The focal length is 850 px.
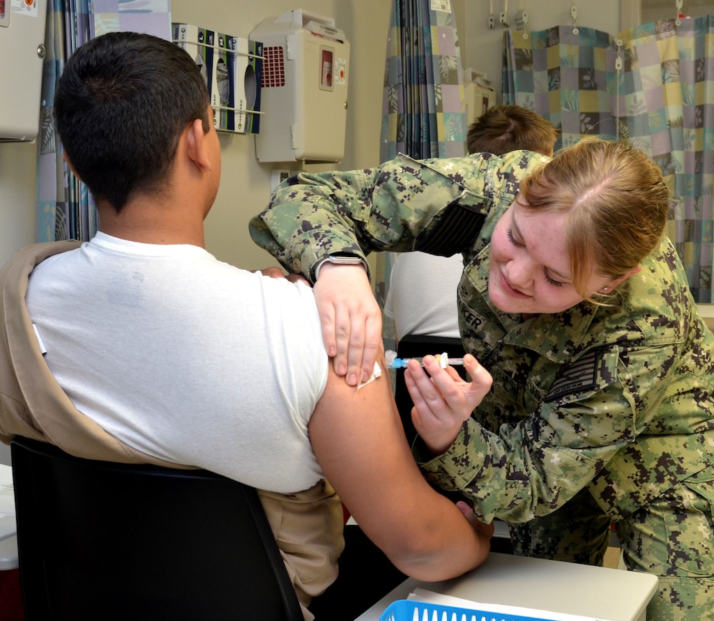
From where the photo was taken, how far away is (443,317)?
223 cm

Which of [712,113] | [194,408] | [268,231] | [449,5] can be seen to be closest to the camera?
[194,408]

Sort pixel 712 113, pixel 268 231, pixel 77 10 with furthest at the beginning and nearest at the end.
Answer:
pixel 712 113 → pixel 77 10 → pixel 268 231

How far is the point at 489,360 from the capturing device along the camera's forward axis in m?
1.39

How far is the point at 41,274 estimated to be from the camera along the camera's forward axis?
1108 millimetres

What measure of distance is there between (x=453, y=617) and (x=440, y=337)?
44.0 inches

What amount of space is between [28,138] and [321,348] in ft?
3.39

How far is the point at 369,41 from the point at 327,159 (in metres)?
0.98

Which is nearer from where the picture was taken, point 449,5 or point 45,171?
point 45,171

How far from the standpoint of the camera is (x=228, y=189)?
2.72m

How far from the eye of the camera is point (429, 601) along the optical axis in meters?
1.09

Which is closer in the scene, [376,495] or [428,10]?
[376,495]

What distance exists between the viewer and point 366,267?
118 centimetres

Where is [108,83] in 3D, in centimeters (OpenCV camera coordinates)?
(-32, -29, 108)

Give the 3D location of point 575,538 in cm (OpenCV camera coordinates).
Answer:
(40, 41, 155)

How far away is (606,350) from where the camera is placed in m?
1.17

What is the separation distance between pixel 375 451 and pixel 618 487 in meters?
0.50

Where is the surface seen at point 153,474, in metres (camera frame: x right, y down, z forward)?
(-0.23, 0.18, 0.95)

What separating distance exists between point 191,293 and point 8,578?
2.33ft

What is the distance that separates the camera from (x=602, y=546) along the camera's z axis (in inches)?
62.9

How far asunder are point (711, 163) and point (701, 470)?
2.92 meters

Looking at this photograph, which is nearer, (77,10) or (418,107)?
(77,10)

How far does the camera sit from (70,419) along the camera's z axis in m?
1.03
